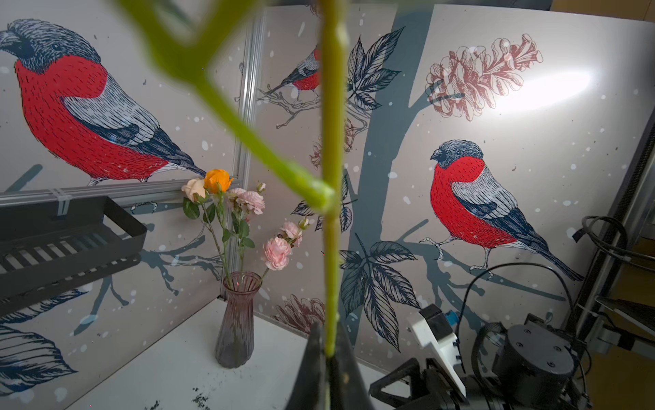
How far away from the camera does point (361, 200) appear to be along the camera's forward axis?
68.3 cm

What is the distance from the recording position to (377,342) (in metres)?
0.74

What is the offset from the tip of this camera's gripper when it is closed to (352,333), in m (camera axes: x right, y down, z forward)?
(0.088, 0.367, 0.674)

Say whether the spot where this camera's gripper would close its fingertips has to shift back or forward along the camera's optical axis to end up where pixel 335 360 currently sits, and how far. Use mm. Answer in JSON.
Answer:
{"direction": "back", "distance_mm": 22}

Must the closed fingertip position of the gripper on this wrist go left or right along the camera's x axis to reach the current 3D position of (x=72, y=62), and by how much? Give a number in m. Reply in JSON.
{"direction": "left", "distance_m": 0.427}

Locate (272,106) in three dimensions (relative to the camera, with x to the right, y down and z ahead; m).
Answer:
(-0.173, -0.281, 0.744)

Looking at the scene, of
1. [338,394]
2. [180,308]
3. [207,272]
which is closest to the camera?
[338,394]

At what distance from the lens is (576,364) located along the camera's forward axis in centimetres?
25.0

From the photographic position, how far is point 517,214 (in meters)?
0.58

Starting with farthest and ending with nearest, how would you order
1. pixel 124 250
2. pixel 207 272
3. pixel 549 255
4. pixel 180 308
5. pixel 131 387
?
1. pixel 207 272
2. pixel 180 308
3. pixel 549 255
4. pixel 131 387
5. pixel 124 250

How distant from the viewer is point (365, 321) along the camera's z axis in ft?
2.44

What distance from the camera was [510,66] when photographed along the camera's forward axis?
1.741 feet

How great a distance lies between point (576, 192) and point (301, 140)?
71.0 centimetres

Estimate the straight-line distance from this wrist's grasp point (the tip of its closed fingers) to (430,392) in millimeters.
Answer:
299

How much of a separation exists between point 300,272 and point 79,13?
0.74 m

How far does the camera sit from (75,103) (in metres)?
0.40

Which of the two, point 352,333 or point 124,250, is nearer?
point 124,250

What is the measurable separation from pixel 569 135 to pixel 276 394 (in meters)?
0.90

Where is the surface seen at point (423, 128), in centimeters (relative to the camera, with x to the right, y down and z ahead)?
(25.4, -17.5, 60.1)

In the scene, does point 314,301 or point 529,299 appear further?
point 314,301

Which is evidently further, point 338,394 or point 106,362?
point 106,362

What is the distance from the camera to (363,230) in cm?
69.4

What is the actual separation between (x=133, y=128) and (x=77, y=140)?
9.6 cm

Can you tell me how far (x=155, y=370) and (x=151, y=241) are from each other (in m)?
0.29

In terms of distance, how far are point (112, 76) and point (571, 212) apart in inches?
40.69

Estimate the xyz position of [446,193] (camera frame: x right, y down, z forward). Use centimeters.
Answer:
(31.9, -1.7, 61.0)

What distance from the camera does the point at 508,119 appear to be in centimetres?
54.8
